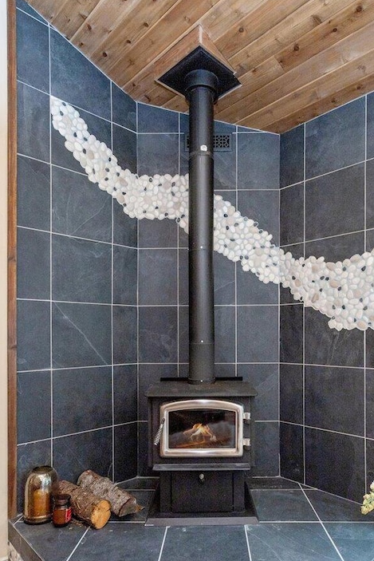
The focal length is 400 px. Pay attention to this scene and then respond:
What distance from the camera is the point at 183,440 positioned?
1.94 meters

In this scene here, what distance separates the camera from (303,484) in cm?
236

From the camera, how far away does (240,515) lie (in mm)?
1880

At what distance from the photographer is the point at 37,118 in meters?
2.20

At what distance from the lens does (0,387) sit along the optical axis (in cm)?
194

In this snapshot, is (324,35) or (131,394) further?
(131,394)

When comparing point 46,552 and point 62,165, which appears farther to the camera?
point 62,165

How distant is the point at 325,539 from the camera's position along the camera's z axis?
5.58 ft

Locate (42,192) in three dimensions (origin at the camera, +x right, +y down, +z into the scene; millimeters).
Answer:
(-745, -446, 2187)

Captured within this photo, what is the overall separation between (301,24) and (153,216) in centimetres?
131

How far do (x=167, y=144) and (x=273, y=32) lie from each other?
96cm

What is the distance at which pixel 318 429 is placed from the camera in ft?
7.73

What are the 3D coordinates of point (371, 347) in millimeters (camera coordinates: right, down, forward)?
(1032, 377, 2168)

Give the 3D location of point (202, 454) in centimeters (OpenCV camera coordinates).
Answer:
(8, 86, 190)

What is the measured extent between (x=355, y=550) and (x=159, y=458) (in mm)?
966

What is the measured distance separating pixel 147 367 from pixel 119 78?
177 cm

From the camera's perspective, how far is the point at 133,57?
235cm

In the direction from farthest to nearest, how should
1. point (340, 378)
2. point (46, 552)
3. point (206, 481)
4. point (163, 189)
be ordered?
point (163, 189) → point (340, 378) → point (206, 481) → point (46, 552)

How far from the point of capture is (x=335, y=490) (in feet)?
7.25

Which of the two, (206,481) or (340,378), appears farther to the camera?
(340,378)

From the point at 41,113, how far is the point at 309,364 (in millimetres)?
2067

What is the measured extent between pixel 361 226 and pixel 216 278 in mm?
939

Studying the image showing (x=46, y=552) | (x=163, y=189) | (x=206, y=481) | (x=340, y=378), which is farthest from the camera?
(x=163, y=189)
